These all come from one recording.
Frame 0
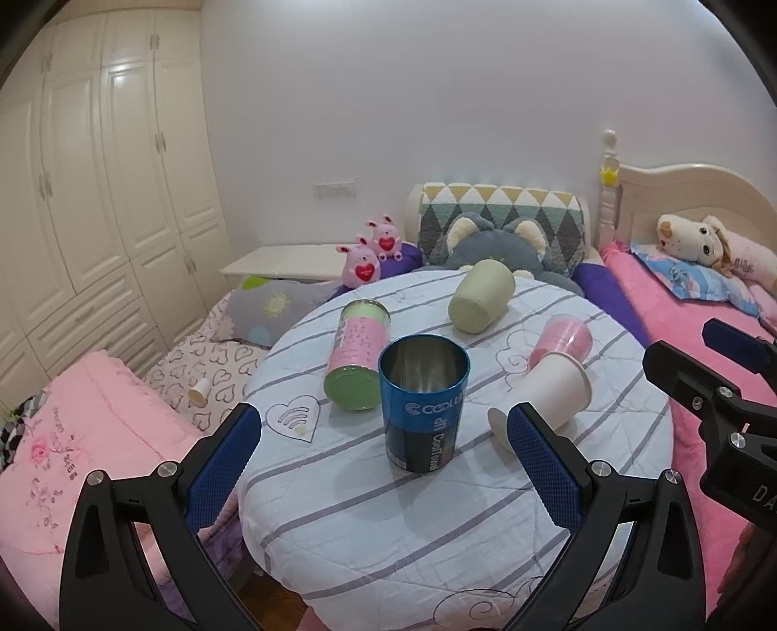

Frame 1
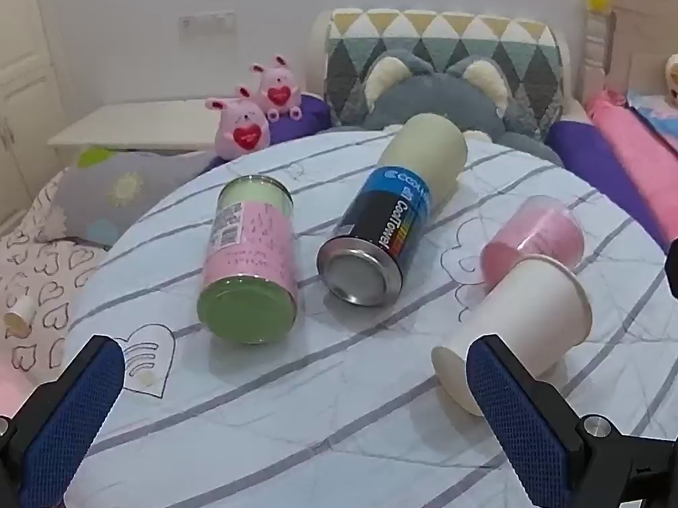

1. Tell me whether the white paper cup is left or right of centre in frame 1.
right
